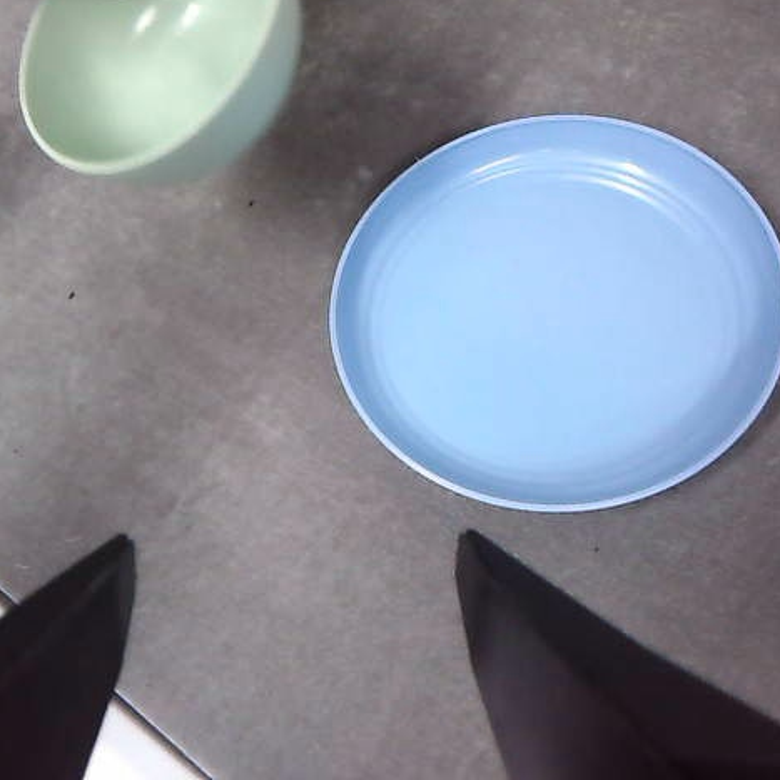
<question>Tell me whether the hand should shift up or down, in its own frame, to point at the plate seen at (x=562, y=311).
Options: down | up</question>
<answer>down</answer>
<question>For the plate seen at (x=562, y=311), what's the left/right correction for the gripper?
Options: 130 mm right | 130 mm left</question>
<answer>130 mm right</answer>
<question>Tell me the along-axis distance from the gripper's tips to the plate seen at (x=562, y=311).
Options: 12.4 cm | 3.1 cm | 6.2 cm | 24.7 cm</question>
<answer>24.7 cm</answer>
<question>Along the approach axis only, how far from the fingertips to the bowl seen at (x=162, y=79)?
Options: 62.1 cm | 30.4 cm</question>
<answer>30.4 cm</answer>
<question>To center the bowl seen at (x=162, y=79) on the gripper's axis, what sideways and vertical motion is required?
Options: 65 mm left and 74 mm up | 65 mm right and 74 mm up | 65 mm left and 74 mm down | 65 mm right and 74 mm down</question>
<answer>65 mm left and 74 mm up</answer>
